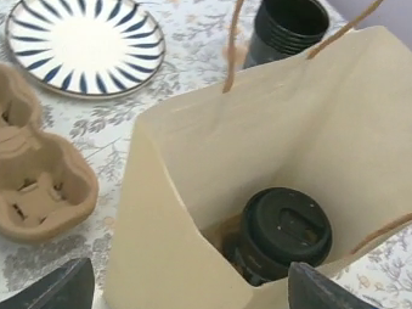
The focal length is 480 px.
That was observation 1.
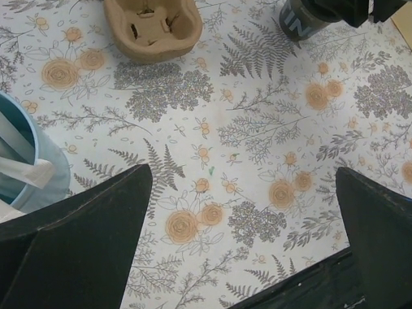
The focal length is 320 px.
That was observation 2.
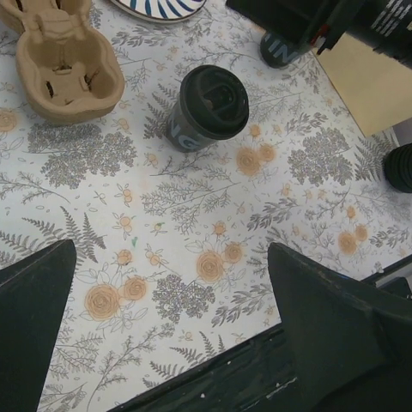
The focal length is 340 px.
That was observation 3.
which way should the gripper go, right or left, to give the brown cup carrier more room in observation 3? Right.
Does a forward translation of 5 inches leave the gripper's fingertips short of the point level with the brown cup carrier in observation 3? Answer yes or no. Yes.
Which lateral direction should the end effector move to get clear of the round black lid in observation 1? Left.
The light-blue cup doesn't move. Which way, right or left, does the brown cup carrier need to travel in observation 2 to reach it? Left.
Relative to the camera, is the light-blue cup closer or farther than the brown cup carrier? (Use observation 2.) Closer.
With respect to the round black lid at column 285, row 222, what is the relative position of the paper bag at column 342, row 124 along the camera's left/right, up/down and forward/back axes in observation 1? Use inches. Right: 1.8 inches, then up: 3.4 inches, then back: 0.9 inches.
